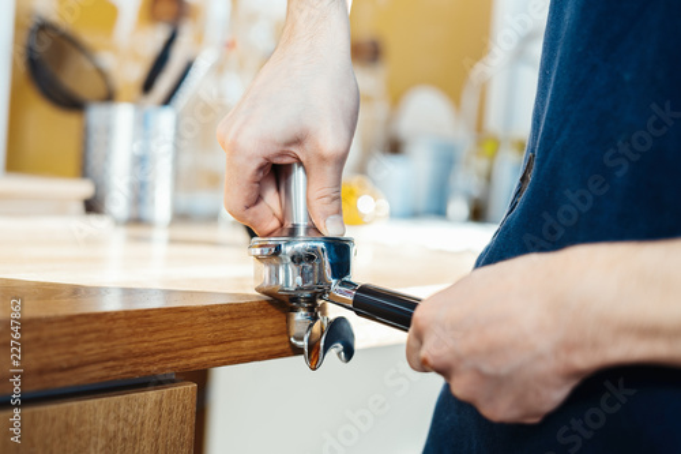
The scene depth at the spot at (541, 306) is 64 centimeters.
The black portafilter handle at (376, 303) and the spot at (541, 306) sit about 14 centimeters from each other.
Straight-line distance, the spot at (595, 124) to the spot at (655, 198): 7 centimeters.
The scene depth at the black portafilter handle at (376, 303) is 74 centimeters.
The estimated depth of the spot at (655, 198) from the camera is 71 centimeters.
